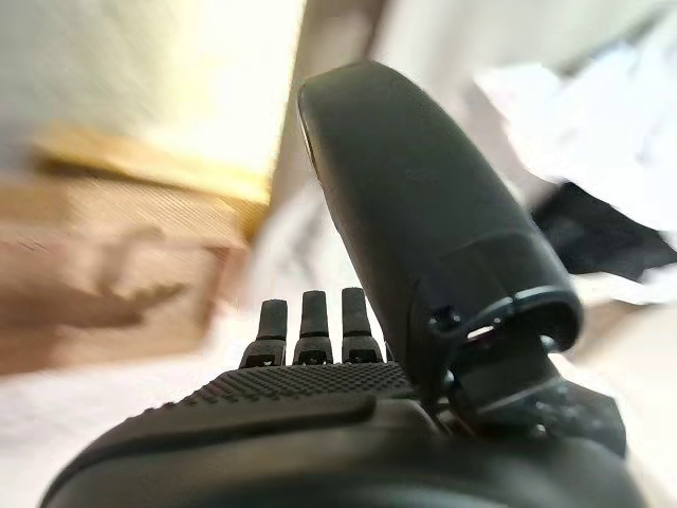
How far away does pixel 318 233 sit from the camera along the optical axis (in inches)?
19.30

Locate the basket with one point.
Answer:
(107, 265)

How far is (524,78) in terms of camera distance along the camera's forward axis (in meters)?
0.308

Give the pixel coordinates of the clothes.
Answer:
[593, 118]

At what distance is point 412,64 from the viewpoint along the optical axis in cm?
33.1
